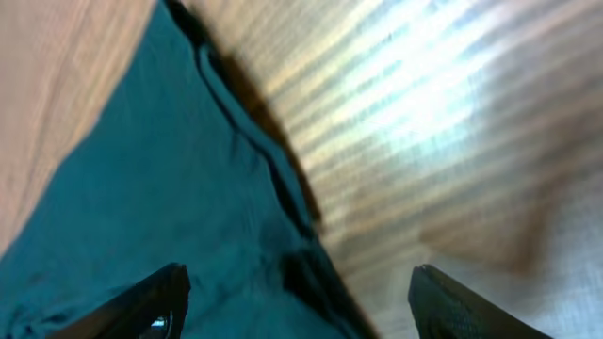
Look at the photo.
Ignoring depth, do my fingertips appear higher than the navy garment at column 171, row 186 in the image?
No.

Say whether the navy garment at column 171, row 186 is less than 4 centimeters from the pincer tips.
No.

